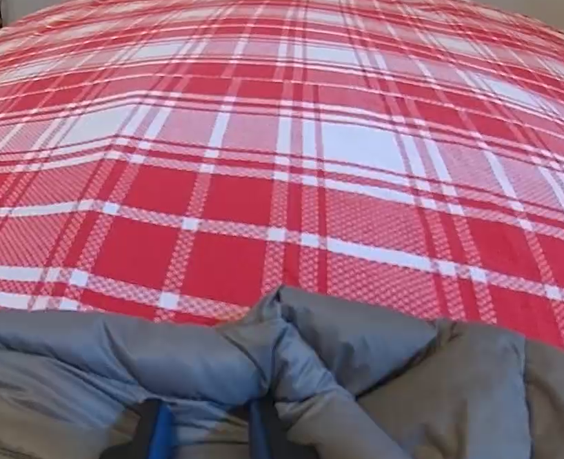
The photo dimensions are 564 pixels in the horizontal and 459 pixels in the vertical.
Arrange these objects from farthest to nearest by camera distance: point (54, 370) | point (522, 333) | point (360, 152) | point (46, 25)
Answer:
point (46, 25)
point (360, 152)
point (522, 333)
point (54, 370)

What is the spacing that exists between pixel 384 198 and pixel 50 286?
14.7 cm

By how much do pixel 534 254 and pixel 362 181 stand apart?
0.089 metres

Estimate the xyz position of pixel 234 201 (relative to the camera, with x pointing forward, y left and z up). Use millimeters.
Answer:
(186, 21, 13)

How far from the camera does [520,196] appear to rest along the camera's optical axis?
0.659 ft

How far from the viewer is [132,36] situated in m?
0.419

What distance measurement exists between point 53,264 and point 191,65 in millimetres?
226

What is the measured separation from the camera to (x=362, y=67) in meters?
0.325

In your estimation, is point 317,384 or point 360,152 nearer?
point 317,384

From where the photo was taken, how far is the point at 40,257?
15.8 cm

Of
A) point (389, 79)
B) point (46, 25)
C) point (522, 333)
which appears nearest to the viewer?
point (522, 333)

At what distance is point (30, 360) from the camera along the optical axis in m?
0.105

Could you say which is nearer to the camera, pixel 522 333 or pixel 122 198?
pixel 522 333

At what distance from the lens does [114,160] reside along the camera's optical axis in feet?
0.696

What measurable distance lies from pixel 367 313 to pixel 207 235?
0.075 meters

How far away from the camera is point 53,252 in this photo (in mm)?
159

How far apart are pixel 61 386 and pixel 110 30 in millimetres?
493

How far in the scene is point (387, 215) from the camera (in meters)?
0.181

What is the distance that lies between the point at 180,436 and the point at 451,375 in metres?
0.077

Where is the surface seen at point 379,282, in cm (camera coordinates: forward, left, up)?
(15.2, -3.6, -1.8)

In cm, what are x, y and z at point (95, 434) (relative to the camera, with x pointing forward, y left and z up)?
(9.4, 4.8, -5.3)

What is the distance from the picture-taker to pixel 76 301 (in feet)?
0.457

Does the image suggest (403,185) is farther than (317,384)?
Yes
